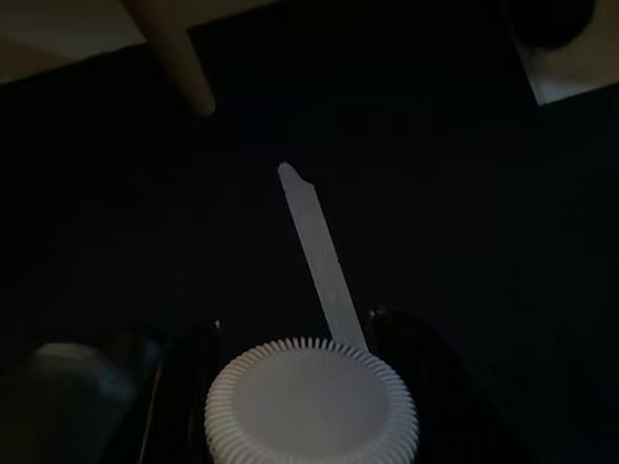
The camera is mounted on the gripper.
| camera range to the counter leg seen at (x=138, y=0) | 390 mm |
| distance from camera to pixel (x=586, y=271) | 667 mm |
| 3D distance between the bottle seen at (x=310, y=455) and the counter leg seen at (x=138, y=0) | 385 mm |
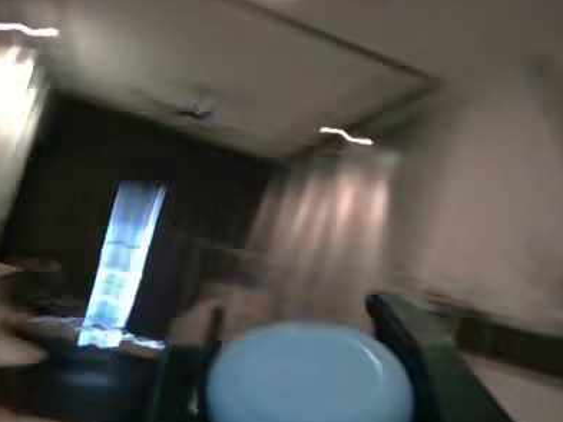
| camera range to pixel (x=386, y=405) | 74 mm |
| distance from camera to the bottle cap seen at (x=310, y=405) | 73 mm |
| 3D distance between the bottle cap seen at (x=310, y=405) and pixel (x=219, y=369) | 15 mm |
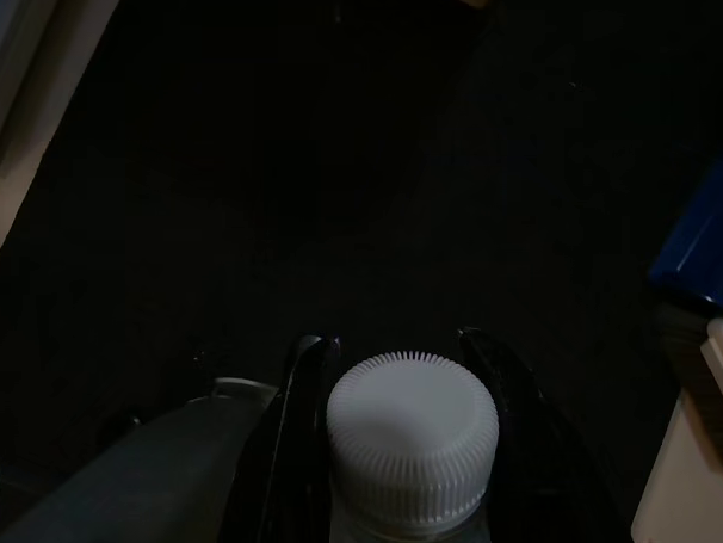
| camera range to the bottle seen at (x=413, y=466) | 65 mm |
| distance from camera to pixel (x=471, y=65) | 638 mm |
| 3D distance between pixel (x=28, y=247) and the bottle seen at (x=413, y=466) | 752 mm |
